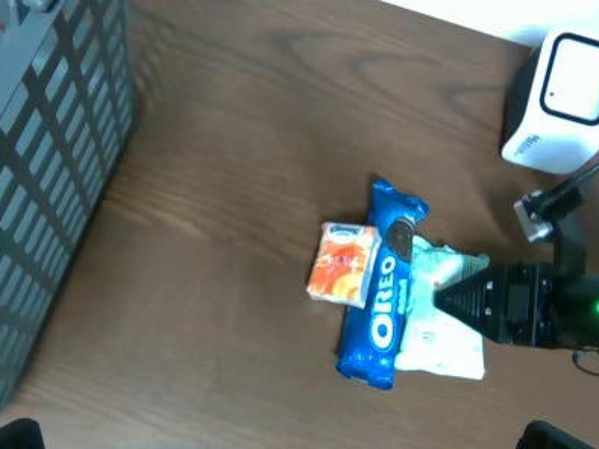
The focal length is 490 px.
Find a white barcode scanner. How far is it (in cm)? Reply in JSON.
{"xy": [561, 97], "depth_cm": 48.4}
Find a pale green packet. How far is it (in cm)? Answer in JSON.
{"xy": [440, 342], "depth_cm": 44.3}
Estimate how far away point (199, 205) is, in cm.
48.4
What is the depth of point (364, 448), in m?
0.442
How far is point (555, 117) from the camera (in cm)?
48.2
